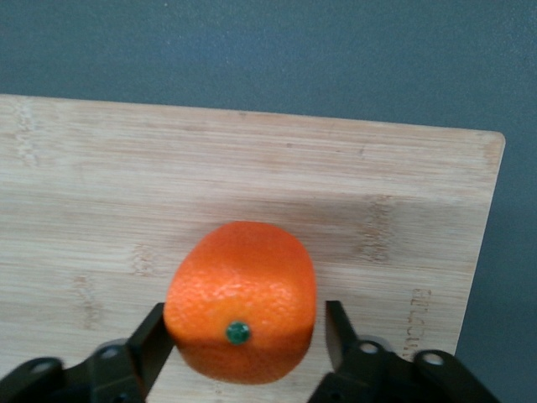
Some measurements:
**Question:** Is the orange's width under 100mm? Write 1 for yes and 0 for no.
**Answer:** 1

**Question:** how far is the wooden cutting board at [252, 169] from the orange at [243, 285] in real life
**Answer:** approximately 65mm

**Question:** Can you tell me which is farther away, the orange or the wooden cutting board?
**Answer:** the wooden cutting board

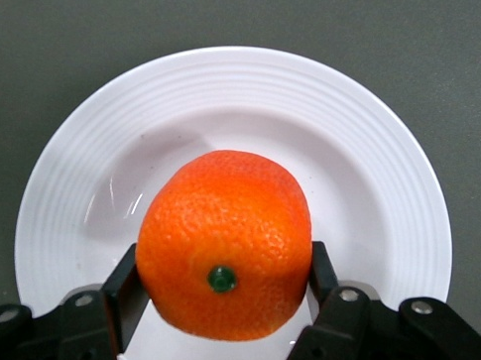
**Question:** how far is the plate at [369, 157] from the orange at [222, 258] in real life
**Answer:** approximately 106mm

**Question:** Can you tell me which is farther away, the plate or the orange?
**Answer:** the plate

